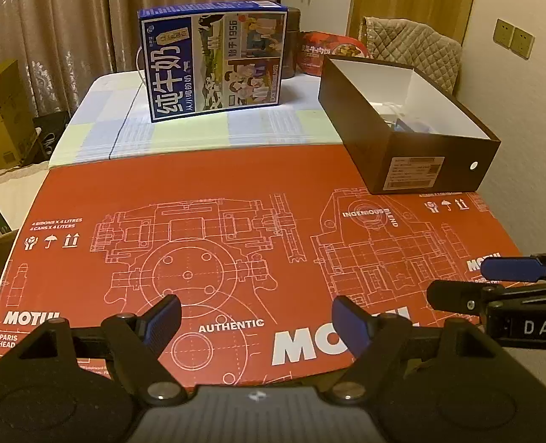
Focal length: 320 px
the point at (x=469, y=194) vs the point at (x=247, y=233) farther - The point at (x=469, y=194).
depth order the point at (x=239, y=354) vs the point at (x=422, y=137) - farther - The point at (x=422, y=137).
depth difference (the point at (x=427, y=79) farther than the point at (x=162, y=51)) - 13.5 cm.
